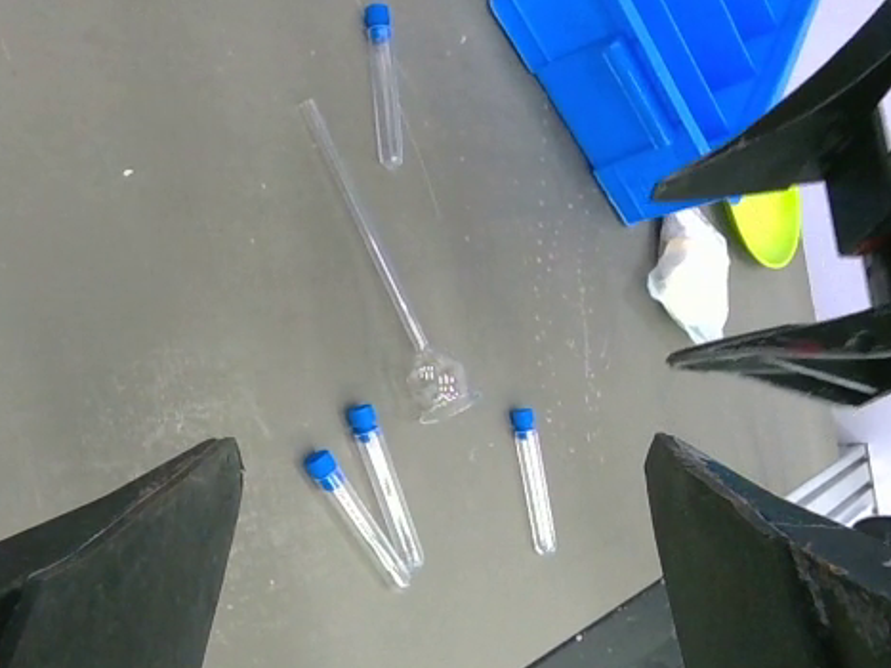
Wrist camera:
how far to the single from the fingertips
I need it in cm. Don't use digits. thirty-one centimetres
